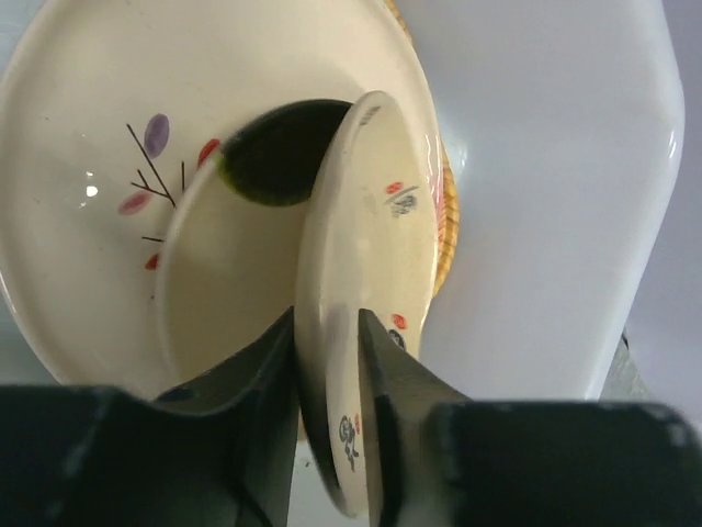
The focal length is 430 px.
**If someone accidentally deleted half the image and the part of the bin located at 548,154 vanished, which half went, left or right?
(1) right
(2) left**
1

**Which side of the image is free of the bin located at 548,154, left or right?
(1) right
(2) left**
2

